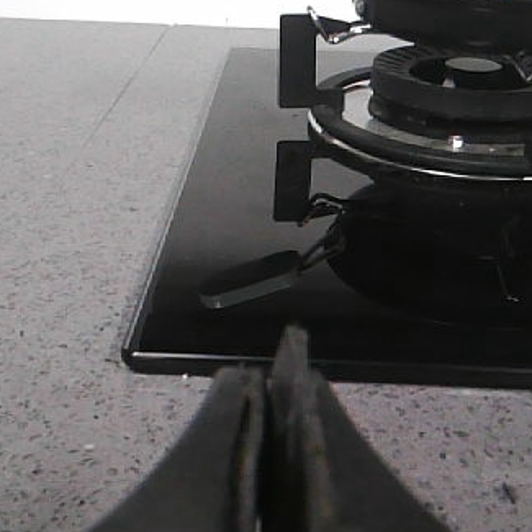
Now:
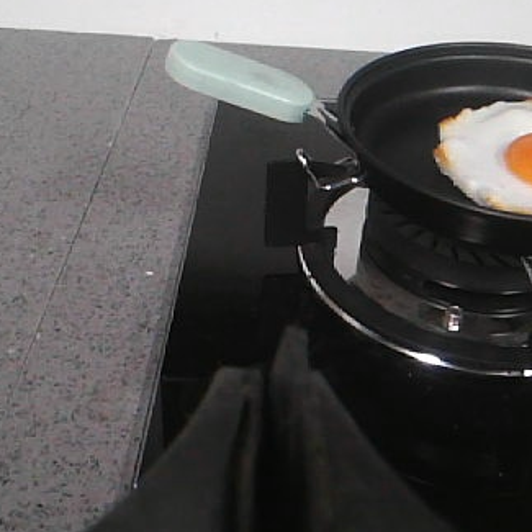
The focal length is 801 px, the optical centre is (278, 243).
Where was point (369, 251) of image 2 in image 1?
[374, 111]
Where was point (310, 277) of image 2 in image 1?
[321, 132]
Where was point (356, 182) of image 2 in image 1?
[362, 30]
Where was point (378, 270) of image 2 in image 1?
[384, 124]
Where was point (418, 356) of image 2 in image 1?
[424, 170]
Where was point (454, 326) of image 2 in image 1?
[457, 148]
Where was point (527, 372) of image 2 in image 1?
[527, 178]
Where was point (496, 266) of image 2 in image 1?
[492, 93]
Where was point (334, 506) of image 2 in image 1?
on the gripper
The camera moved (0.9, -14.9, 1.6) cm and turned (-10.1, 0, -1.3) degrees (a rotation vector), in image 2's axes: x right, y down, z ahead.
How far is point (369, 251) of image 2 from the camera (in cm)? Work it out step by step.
Match in image 1: (374, 111)
Lens distortion: small
Without the rotation = (374, 111) rotated by (10.1, 0, 1.3) degrees = (383, -38)
Shift in y = -38 - 251 = -289 px
Pixels from centre = -38 - 243 = -281 px
Depth = (focal length * move down - pixels from centre * move ahead) / shift = (801 * (-14.9) - (-281) * 1.6) / (-289) = (-11934.9 - (-449.6)) / (-289) = -11485.3 / (-289) = 39.7 cm
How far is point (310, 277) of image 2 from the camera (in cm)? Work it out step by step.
Match in image 1: (321, 132)
Lens distortion: small
Without the rotation = (321, 132) rotated by (10.1, 0, 1.3) degrees = (327, -16)
Shift in y = -16 - 277 = -293 px
Pixels from centre = -16 - 243 = -259 px
Depth = (focal length * move down - pixels from centre * move ahead) / shift = (801 * (-14.9) - (-259) * 1.6) / (-293) = (-11934.9 - (-414.4)) / (-293) = -11520.5 / (-293) = 39.3 cm
